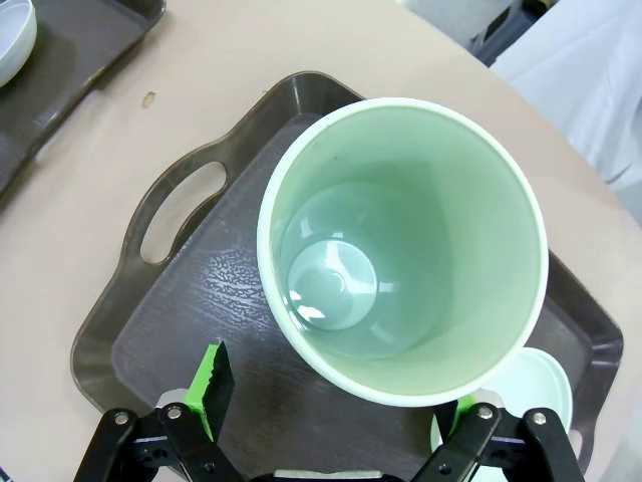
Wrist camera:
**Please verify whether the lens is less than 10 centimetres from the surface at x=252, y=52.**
no

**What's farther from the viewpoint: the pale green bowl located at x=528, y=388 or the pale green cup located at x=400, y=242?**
the pale green bowl

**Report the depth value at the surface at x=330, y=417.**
23.7 centimetres

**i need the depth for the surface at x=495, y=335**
10.7 centimetres

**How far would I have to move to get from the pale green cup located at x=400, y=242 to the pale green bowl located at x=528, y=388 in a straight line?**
16.5 centimetres

